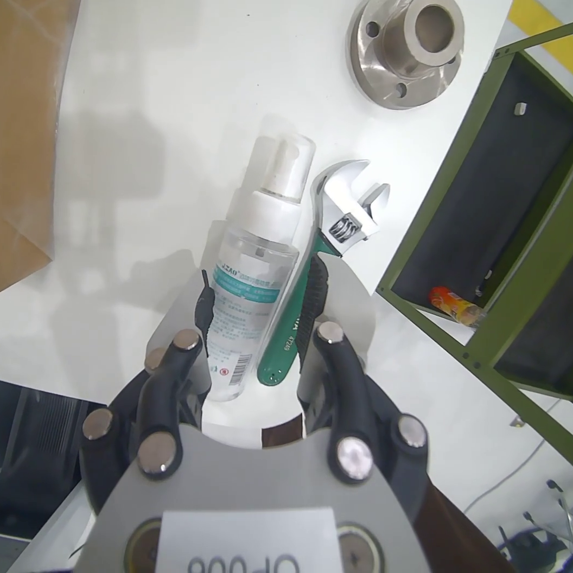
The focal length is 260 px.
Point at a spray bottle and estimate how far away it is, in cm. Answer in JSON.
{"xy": [258, 257], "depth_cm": 11.5}
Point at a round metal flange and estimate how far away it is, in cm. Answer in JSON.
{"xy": [407, 46], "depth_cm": 9.9}
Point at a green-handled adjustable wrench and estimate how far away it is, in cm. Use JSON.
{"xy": [342, 220], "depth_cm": 14.2}
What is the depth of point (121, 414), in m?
0.071
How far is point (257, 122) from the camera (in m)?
0.128
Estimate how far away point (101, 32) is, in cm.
10.9
